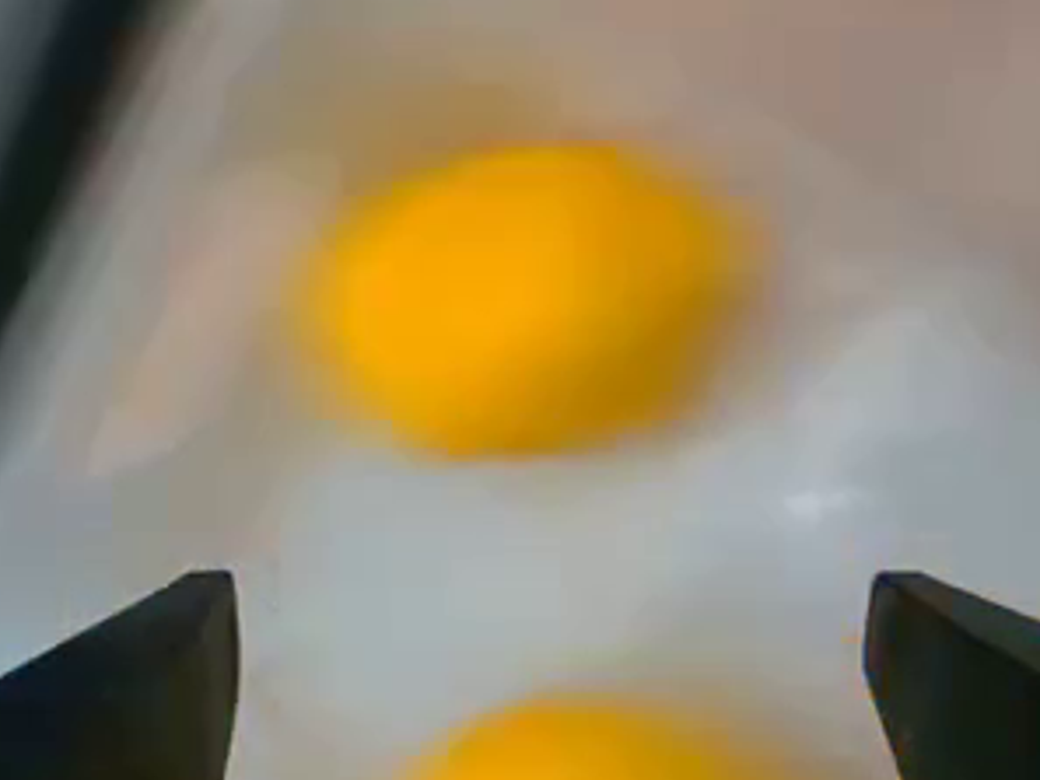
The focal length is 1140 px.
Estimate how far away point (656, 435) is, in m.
0.20
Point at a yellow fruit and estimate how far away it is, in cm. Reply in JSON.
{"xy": [523, 292], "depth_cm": 15.8}
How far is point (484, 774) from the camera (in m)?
0.16
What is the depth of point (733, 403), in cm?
19.7
